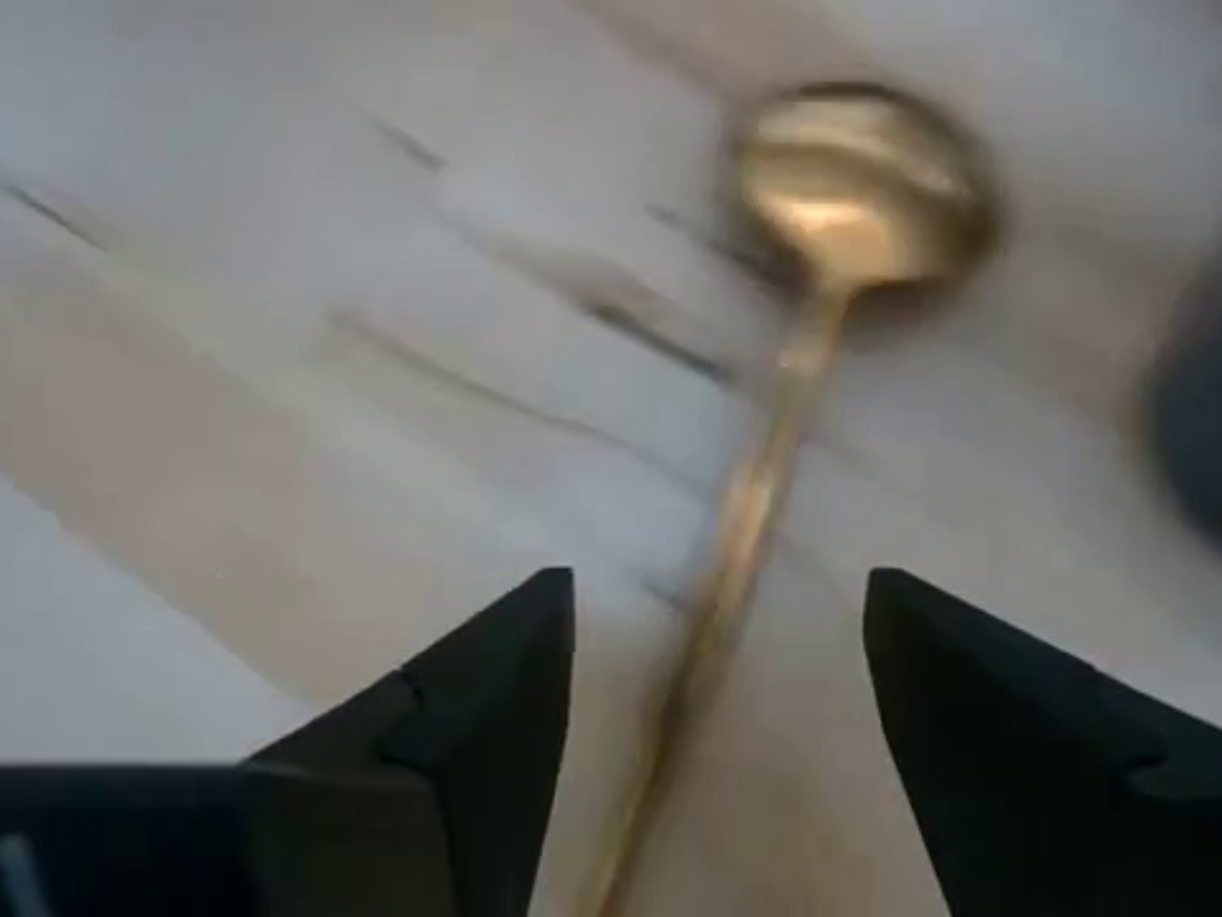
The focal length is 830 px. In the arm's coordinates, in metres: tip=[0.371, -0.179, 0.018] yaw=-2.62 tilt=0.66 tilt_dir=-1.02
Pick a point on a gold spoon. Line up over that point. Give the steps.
Gold spoon: pixel (803, 383)
Spot straight below the gripper: (722, 616)
Offset right in the picture ≈ 0.015 m
Offset up in the picture ≈ 0.038 m
Picture right, in the arm's axes = (cos(yaw), sin(yaw)) = (cos(-2.62), sin(-2.62)) = (-0.867, -0.498)
Picture up, in the arm's axes = (-sin(yaw), cos(yaw)) = (0.498, -0.867)
Move = offset right · picture right + offset up · picture up = 0.015 · (-0.867, -0.498) + 0.038 · (0.498, -0.867) = (0.006, -0.040) m
Target = tip + move = (0.371, -0.179) + (0.006, -0.040) = (0.377, -0.219) m
Distance to move = √(0.006² + (-0.040)²) = 0.040 m
Lined up already (within 0.02 m)? 0.040 ≥ 0.02, so no
